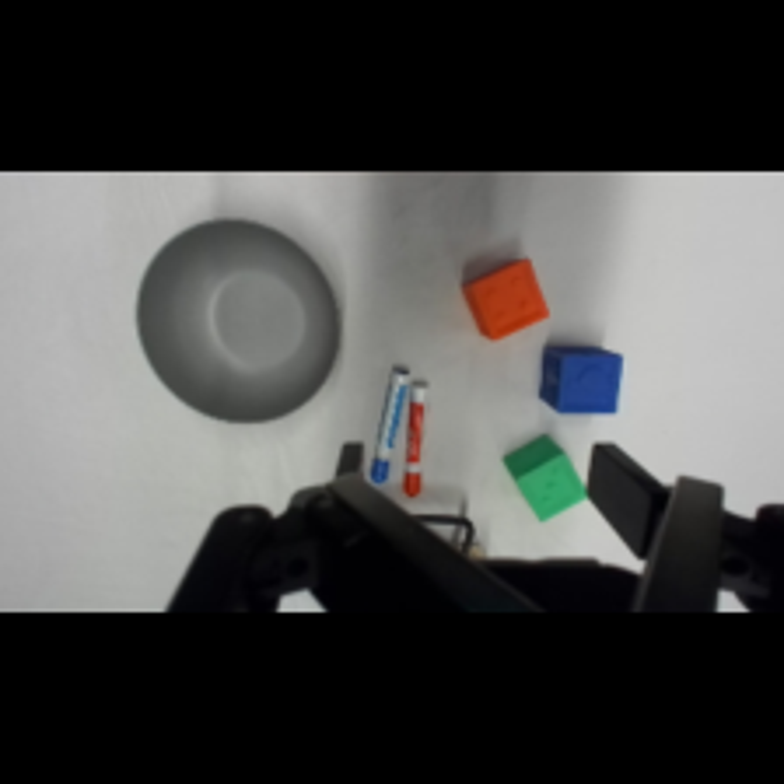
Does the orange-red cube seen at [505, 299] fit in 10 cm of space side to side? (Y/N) Y
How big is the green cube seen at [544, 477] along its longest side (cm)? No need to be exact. around 7 cm
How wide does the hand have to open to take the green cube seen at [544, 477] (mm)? around 50 mm
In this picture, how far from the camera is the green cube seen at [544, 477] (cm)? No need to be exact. around 41 cm
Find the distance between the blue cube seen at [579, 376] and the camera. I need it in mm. around 381 mm
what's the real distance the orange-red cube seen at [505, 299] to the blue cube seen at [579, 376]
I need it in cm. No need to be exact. around 10 cm
